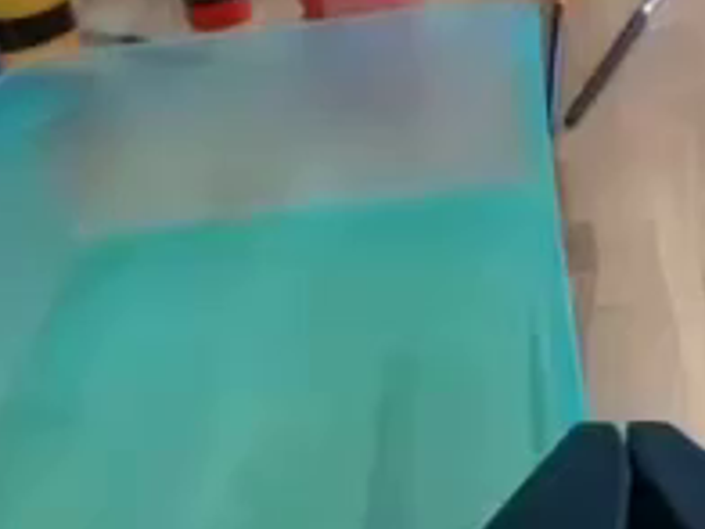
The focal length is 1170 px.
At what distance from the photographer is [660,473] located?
8.9 cm

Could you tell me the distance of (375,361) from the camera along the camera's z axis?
0.35 m

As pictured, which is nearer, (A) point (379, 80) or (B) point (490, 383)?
(B) point (490, 383)

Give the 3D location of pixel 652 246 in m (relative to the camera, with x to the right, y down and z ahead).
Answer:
(0.099, -0.006, 0.376)

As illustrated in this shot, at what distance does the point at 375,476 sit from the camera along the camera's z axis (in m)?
0.31

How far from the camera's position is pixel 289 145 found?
42.3cm

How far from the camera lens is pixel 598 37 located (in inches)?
20.77

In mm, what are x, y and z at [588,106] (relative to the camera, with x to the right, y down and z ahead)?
(97, -64, 469)

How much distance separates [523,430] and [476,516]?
0.03 metres

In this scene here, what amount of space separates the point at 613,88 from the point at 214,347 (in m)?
0.21

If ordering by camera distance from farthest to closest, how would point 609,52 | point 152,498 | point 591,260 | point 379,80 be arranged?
point 609,52 → point 379,80 → point 591,260 → point 152,498

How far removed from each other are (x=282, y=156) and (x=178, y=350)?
3.35 inches

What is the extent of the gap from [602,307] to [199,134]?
0.518 feet

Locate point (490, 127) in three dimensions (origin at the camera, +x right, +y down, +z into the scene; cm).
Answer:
(5.0, -4.8, 41.0)

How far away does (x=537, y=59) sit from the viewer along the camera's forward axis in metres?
0.37

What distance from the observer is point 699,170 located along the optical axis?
410mm

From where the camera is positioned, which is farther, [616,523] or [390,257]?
[390,257]

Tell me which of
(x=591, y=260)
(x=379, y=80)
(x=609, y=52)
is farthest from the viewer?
(x=609, y=52)

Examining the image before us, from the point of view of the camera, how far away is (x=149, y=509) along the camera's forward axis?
12.52 inches

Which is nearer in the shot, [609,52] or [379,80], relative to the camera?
[379,80]

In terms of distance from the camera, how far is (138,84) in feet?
1.35

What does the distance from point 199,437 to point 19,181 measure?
0.12 metres
